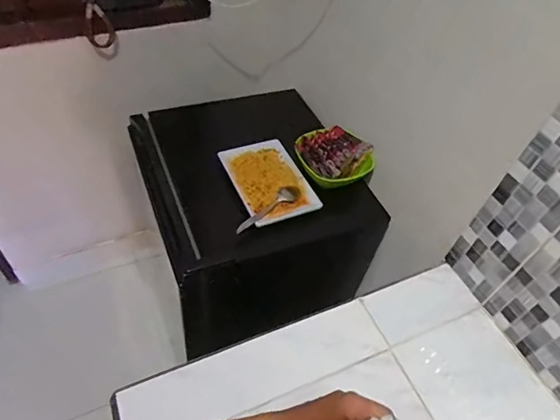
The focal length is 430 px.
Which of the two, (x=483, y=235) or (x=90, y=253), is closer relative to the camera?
(x=483, y=235)

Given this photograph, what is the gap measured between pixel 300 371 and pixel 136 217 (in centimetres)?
119.7

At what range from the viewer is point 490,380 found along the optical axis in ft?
2.151

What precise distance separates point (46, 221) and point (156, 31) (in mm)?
728

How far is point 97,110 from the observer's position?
129.2 centimetres

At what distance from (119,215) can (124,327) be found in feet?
1.764

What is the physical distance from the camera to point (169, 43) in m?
1.153

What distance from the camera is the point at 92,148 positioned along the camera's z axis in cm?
137.9

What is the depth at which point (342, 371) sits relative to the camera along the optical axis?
25.23 inches

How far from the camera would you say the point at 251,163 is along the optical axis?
91.1 cm

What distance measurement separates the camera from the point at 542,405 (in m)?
0.641

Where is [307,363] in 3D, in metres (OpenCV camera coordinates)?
(0.041, 0.228, 0.642)

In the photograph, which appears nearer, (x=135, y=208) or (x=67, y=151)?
(x=67, y=151)

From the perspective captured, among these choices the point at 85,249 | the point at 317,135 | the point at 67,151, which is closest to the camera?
the point at 317,135

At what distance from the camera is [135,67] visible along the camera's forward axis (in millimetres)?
1194

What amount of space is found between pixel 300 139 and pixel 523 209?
43.7 cm

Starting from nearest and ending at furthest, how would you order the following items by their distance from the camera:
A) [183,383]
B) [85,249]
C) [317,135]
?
[183,383] → [317,135] → [85,249]

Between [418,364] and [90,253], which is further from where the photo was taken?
[90,253]

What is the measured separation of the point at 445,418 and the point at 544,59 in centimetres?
79.5

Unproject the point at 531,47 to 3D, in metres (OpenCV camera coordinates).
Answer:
(0.547, -0.353, 0.958)

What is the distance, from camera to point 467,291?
2.470 feet

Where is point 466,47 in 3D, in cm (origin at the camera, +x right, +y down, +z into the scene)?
(41.9, -36.6, 98.6)

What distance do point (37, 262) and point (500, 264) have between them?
1441mm
